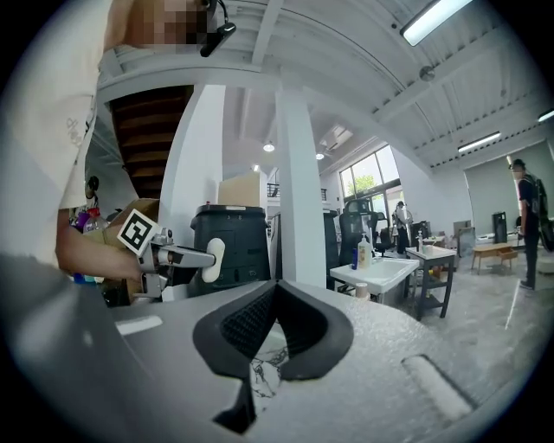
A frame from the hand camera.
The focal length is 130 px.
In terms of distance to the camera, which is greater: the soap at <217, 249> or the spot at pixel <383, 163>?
It would be the spot at pixel <383, 163>.

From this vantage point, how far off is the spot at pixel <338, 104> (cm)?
Looks like 119.3 centimetres.

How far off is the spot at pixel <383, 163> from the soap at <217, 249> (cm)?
approx 638.5 centimetres

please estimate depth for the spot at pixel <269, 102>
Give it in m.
I'd estimate 3.608 metres.

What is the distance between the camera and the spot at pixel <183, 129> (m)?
The camera is 0.778 metres from the spot at pixel <183, 129>.

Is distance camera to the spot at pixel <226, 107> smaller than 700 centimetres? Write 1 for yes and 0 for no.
1

